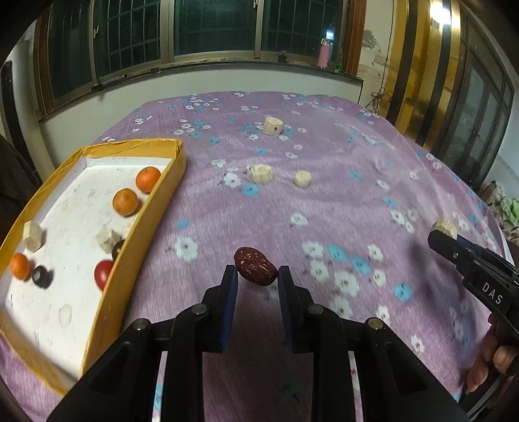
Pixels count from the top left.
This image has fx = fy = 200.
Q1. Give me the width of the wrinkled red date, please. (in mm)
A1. Probably around 19mm.

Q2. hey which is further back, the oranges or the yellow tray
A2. The oranges, by depth.

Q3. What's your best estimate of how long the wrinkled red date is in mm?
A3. My estimate is 30mm.

